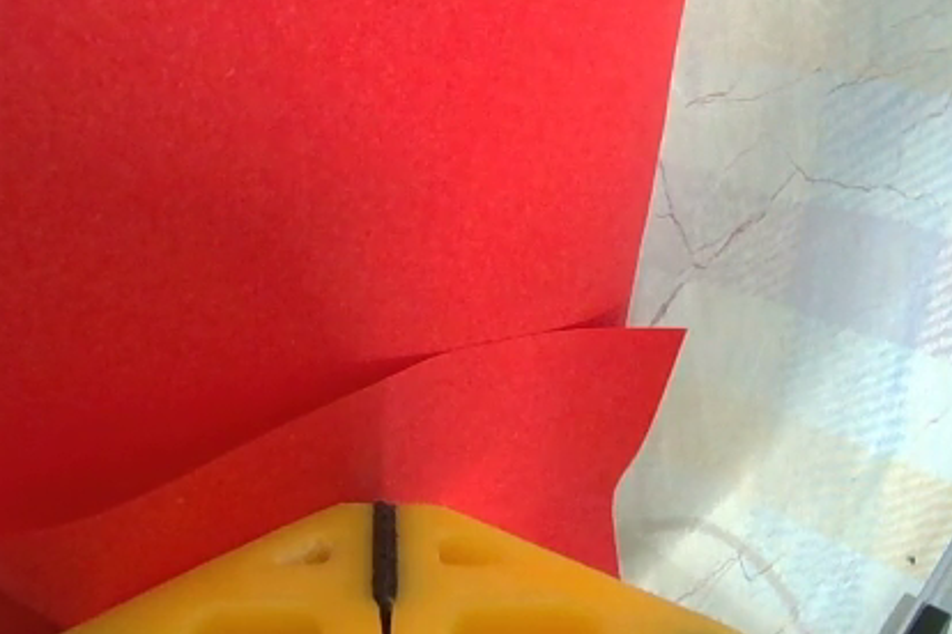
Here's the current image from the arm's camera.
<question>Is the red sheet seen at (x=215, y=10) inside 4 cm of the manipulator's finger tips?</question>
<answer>no</answer>
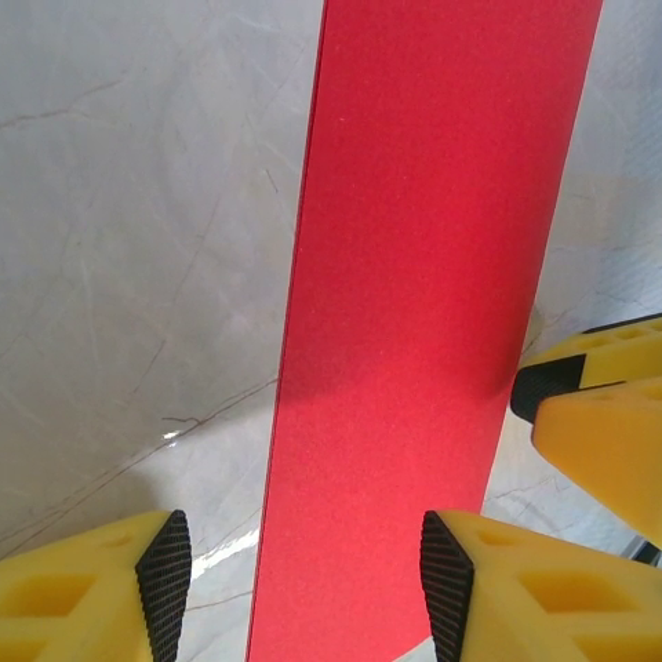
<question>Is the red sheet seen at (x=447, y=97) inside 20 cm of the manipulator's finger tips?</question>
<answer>yes</answer>
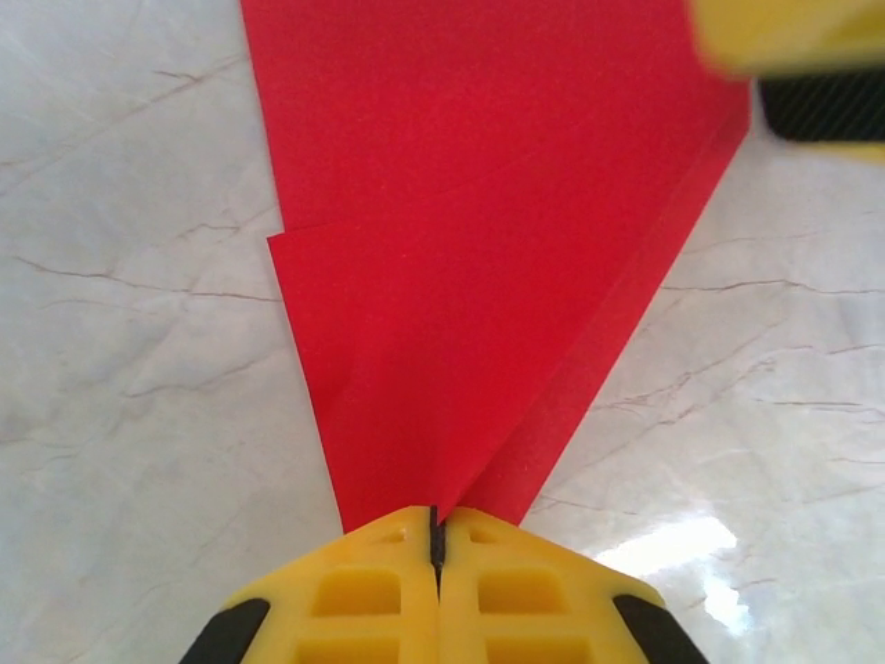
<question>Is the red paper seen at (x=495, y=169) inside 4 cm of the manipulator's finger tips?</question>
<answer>no</answer>
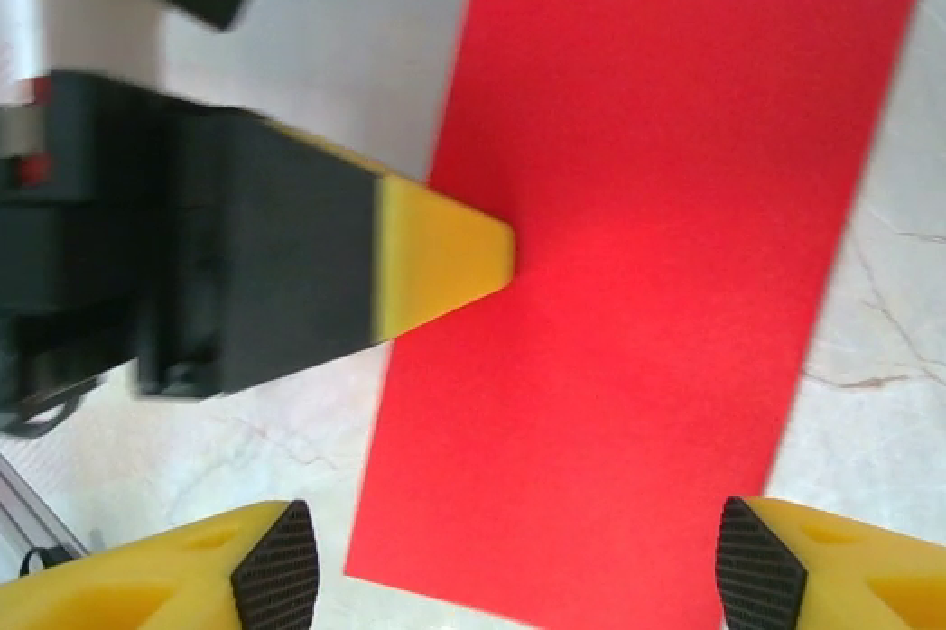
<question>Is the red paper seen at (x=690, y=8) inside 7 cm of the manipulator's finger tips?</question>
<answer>no</answer>
